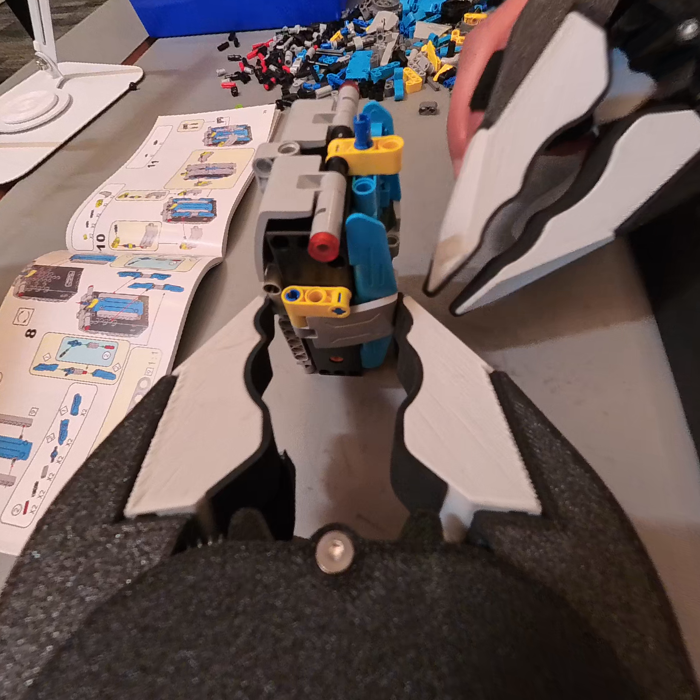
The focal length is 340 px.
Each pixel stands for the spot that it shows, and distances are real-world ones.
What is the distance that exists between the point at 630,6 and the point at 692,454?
17.4 centimetres

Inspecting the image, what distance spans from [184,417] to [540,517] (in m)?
0.074

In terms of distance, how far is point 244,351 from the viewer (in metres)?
0.098

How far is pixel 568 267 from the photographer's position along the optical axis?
0.681ft

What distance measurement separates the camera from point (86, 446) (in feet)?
0.582

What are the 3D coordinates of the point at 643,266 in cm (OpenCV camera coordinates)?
(16.5, -4.9, 19.8)

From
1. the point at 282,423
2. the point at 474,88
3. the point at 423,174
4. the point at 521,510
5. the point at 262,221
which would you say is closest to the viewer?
the point at 521,510

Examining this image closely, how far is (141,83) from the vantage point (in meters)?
0.371

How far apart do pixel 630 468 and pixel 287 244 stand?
17.2cm

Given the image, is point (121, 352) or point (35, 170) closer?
point (121, 352)

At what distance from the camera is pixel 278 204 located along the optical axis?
0.090 meters

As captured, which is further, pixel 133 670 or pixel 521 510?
pixel 521 510

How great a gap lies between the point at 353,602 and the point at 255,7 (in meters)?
0.578

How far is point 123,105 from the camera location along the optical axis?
1.152 feet

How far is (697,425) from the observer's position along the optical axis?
158mm

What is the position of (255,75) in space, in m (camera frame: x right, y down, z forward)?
(-0.106, -0.304, 0.355)

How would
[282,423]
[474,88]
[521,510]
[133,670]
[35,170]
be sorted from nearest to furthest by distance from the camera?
1. [133,670]
2. [521,510]
3. [474,88]
4. [282,423]
5. [35,170]

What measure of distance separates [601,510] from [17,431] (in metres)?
0.257

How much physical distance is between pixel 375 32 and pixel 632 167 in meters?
0.373

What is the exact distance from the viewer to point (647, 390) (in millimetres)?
172

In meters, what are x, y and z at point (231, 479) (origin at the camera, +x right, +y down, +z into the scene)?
(-0.023, 0.024, 0.066)

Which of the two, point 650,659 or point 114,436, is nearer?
point 650,659

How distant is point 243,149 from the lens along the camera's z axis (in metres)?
0.288
